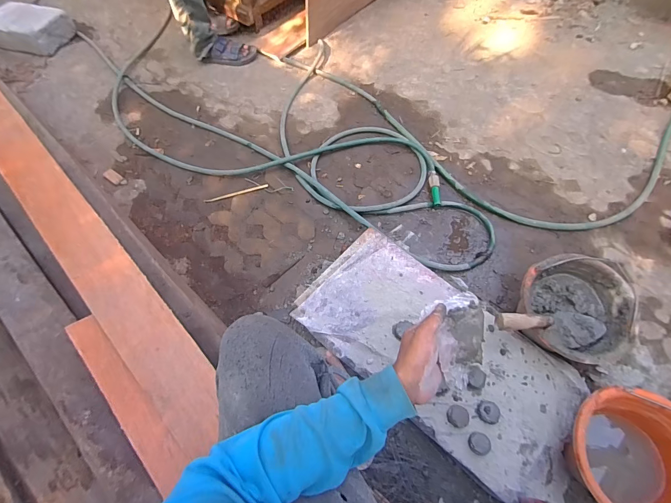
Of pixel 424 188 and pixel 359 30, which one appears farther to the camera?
pixel 359 30

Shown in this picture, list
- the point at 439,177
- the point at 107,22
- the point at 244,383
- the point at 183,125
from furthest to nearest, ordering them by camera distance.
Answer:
the point at 107,22 → the point at 183,125 → the point at 439,177 → the point at 244,383

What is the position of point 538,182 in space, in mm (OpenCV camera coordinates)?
(678, -232, 1137)

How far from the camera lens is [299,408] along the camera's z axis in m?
0.42

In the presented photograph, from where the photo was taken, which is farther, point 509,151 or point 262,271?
point 509,151

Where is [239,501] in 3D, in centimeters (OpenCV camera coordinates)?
(-9.9, 25.6, 34.8)

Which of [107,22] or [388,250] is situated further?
[107,22]

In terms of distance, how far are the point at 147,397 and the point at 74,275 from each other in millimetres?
339

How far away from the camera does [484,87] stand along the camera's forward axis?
1.37 meters

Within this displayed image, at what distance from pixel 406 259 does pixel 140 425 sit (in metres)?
0.70

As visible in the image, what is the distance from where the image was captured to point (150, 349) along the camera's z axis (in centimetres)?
70.9

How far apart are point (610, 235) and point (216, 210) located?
1.23 meters

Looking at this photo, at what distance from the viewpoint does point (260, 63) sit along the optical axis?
140.2cm

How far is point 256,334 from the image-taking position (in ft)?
1.49

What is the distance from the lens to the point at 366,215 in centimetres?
106.8

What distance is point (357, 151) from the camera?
47.66 inches

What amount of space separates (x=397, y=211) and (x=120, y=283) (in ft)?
2.56

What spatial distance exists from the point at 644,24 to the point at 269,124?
1782 millimetres

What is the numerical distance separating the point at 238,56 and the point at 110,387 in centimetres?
129.6

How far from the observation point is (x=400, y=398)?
39.9cm

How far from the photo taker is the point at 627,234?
102.9 centimetres

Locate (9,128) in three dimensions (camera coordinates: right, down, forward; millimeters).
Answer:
(-990, -375, 1033)

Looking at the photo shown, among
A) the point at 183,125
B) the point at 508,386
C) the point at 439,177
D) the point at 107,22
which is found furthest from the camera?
the point at 107,22
